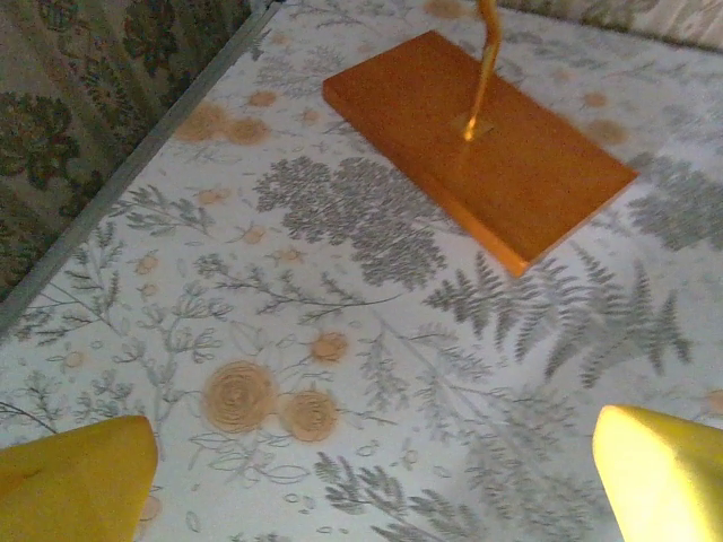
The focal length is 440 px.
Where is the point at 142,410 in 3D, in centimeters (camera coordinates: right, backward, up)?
(-12.0, -23.5, -7.5)

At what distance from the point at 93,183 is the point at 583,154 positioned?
37.9 centimetres

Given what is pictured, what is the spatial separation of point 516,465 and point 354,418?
3.43 inches

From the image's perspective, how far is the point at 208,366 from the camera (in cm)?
24.8

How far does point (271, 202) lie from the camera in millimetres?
307

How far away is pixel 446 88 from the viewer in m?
0.344

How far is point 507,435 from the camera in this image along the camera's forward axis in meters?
0.232

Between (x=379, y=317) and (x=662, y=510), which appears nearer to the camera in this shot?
(x=662, y=510)

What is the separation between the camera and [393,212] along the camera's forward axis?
0.305 metres

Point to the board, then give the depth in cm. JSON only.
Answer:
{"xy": [480, 141], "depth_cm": 31.6}

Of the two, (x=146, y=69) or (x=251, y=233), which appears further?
(x=146, y=69)

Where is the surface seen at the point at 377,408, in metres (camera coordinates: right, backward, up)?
(0.007, -0.238, -0.074)

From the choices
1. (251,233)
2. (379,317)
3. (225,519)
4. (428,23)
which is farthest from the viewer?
(428,23)

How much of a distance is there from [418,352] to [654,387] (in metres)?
0.134

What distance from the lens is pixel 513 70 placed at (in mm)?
386

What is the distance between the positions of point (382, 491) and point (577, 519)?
9.6 cm

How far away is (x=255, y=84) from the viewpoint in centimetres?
37.1

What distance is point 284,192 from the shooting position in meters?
0.312
